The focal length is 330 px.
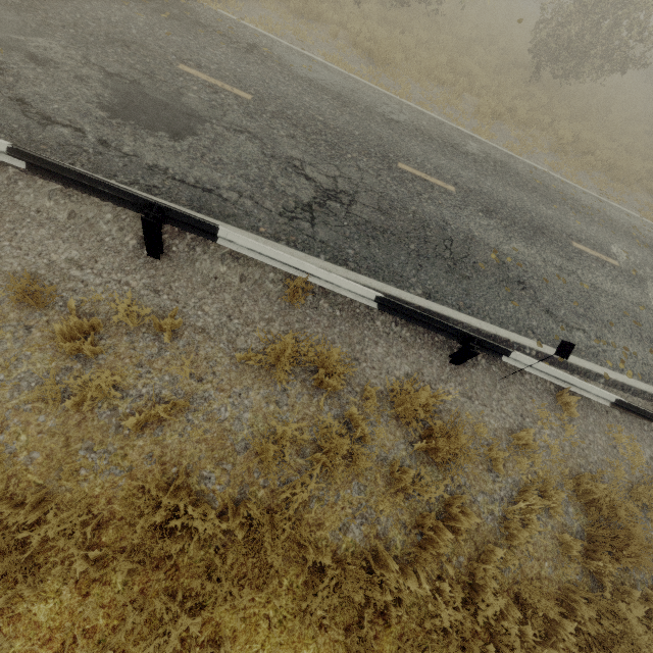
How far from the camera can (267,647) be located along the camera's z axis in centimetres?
326

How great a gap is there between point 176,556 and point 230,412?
58.4 inches

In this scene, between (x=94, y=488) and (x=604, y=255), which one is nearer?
(x=94, y=488)

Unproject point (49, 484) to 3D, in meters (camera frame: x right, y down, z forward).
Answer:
(-2.77, 1.58, 3.27)

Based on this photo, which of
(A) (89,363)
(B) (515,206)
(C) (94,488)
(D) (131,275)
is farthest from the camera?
(B) (515,206)

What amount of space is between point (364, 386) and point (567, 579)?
3747 millimetres

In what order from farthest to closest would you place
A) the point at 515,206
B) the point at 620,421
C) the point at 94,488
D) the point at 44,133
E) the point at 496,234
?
the point at 515,206
the point at 496,234
the point at 620,421
the point at 44,133
the point at 94,488

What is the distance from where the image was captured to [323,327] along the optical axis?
16.6 feet

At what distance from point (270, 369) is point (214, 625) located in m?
2.69

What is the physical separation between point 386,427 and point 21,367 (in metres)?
4.41

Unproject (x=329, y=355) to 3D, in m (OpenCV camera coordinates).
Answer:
(0.03, 0.39, 4.34)

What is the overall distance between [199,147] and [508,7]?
27.7 meters

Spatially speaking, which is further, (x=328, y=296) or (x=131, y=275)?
(x=328, y=296)

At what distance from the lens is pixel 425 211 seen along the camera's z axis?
698cm

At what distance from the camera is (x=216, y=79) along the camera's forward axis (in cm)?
686

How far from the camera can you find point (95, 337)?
396 centimetres

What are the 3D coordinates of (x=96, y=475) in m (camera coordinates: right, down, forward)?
(-2.39, 1.55, 3.39)

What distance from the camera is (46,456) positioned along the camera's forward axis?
10.9 ft

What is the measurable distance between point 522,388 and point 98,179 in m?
7.17

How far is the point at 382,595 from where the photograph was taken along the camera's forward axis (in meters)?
3.54

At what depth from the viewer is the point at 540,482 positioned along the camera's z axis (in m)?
4.96

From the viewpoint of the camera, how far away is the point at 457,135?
375 inches

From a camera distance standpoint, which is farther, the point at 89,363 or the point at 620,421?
the point at 620,421
